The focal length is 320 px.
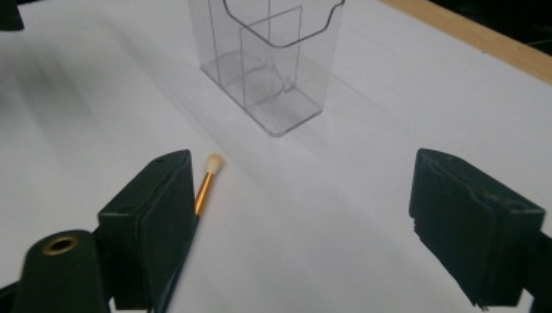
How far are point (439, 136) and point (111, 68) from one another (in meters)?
0.319

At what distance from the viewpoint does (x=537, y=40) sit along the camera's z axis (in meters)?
1.516

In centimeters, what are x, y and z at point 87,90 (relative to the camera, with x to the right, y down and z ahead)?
(-17.8, -6.2, 30.0)

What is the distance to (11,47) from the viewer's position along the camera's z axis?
33.5cm

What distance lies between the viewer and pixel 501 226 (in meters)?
0.065

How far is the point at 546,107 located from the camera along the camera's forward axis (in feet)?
1.007

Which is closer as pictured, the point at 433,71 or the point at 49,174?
the point at 49,174

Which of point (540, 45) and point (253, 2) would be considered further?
point (540, 45)

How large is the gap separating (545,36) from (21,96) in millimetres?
1998

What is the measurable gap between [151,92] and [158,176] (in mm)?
249

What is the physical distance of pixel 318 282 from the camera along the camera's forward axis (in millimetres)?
198

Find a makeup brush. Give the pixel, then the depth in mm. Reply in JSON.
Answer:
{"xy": [207, 186], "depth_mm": 232}

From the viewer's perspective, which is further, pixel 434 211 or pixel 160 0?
pixel 160 0

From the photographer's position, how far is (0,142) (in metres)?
0.258

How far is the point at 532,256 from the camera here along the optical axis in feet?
0.212

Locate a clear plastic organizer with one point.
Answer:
(266, 45)

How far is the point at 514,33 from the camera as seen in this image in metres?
1.403

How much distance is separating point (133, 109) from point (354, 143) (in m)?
0.197

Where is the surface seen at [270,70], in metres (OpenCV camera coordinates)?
(-0.003, -0.059, 0.218)
